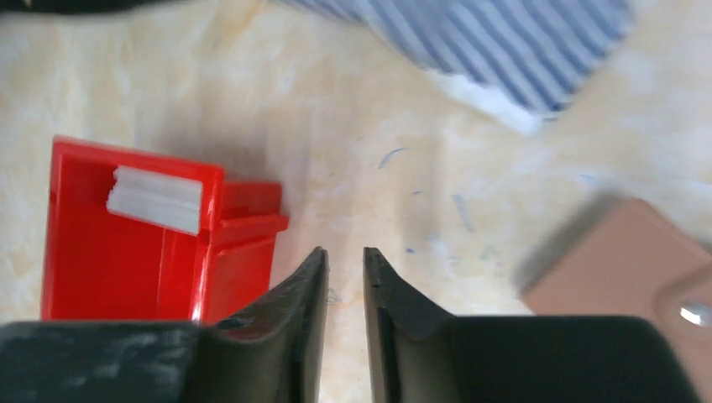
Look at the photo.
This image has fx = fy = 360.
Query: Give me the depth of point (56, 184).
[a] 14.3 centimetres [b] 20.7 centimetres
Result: b
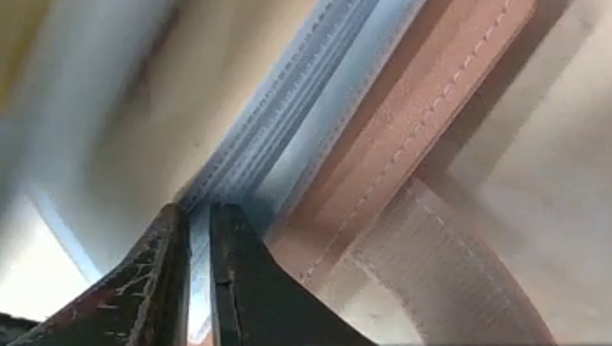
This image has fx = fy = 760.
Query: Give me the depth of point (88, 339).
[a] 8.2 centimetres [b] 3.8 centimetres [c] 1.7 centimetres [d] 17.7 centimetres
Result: a
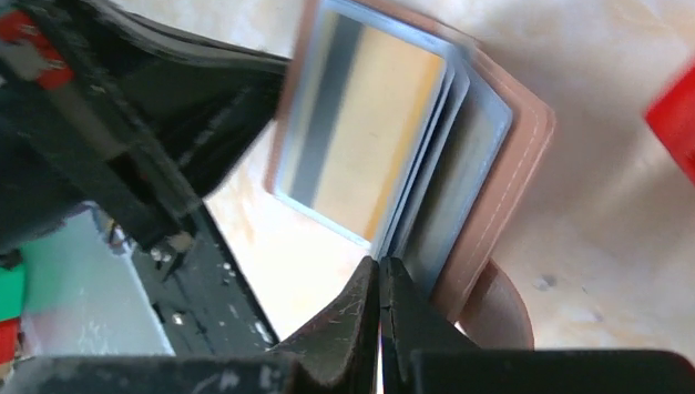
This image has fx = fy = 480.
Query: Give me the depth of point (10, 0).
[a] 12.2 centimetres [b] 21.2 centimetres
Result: a
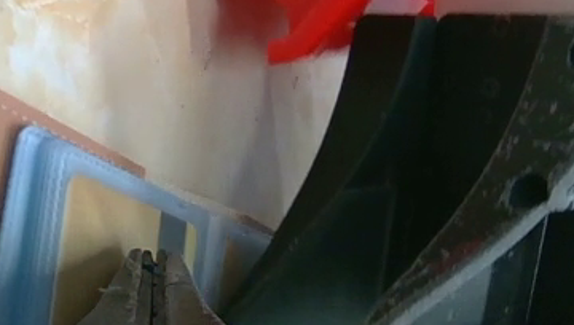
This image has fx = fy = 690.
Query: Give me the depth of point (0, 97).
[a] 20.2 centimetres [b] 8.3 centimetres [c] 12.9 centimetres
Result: c
